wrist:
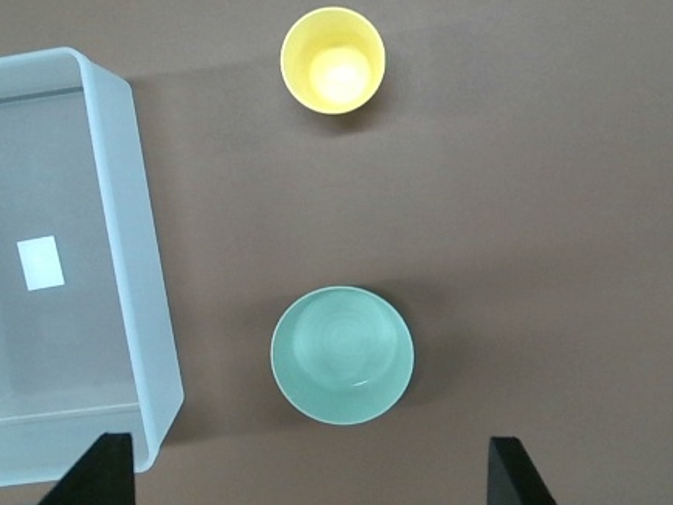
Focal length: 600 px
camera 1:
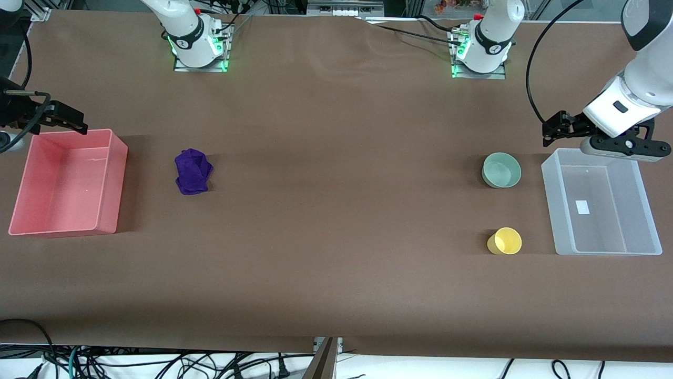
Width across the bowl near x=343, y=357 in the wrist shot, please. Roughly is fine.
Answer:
about 12 cm
